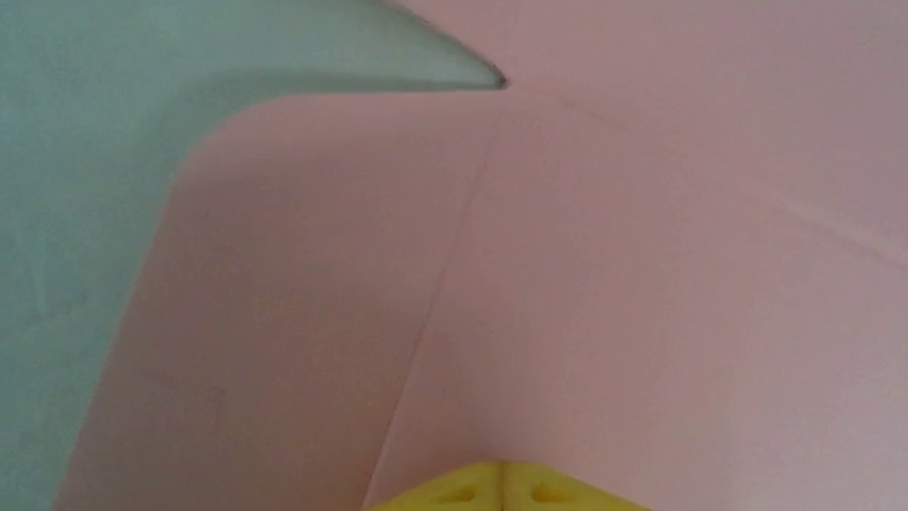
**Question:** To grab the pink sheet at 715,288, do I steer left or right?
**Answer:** right

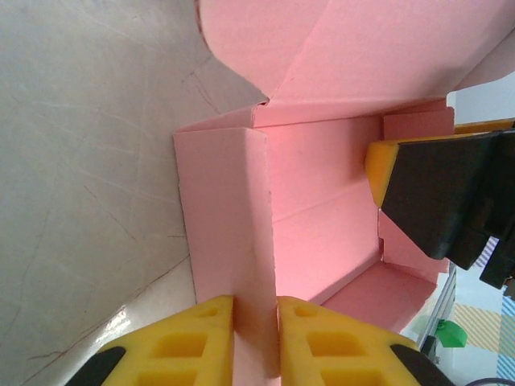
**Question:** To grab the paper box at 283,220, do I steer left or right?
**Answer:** right

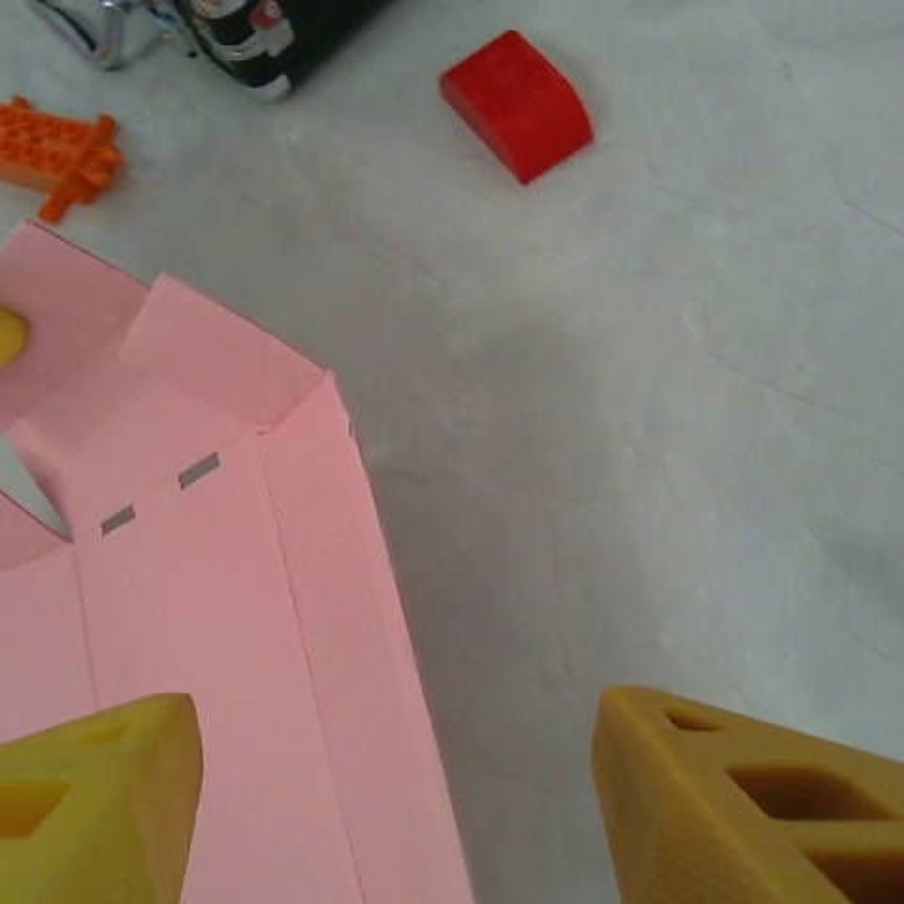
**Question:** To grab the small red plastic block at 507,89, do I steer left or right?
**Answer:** right

